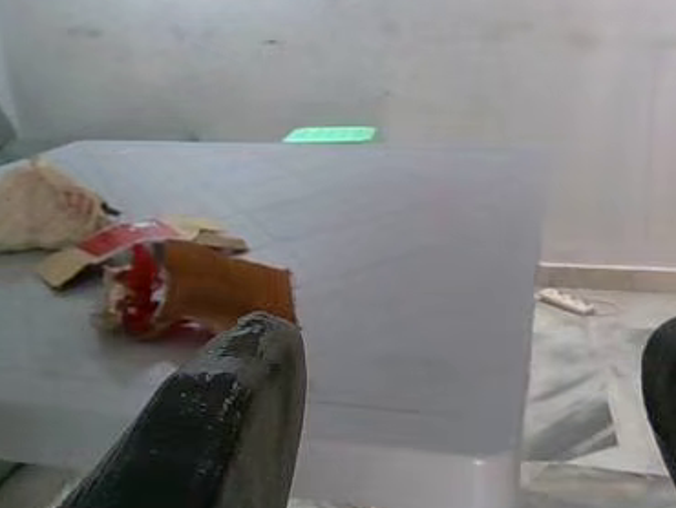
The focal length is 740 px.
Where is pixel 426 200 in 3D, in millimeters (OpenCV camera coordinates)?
(98, -60, 821)

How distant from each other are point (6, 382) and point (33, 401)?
3.5 centimetres

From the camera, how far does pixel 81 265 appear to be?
2.012ft

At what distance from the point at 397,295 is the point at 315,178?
0.42 meters

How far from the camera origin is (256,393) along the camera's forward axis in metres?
0.07

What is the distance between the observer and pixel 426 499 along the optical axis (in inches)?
14.21

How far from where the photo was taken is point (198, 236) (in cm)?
69.8

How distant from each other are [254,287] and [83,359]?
11.4 centimetres

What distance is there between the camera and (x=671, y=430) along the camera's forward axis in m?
0.09

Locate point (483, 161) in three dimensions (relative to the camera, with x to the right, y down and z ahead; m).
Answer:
(0.186, -0.118, 0.946)

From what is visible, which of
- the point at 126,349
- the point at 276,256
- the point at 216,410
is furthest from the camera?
the point at 276,256

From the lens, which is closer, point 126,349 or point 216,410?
point 216,410

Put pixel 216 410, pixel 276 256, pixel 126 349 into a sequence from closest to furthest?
pixel 216 410 → pixel 126 349 → pixel 276 256

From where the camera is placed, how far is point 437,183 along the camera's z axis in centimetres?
87.7

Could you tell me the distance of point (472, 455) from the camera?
0.35 meters

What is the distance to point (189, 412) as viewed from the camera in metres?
0.07

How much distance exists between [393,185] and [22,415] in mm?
543

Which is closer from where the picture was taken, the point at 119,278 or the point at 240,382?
the point at 240,382

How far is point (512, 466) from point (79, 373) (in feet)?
0.84

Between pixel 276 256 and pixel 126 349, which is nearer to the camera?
pixel 126 349

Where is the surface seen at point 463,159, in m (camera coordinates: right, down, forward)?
(0.162, -0.122, 0.961)

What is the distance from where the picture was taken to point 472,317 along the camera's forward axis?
1.632 ft

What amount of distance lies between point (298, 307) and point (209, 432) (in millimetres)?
449
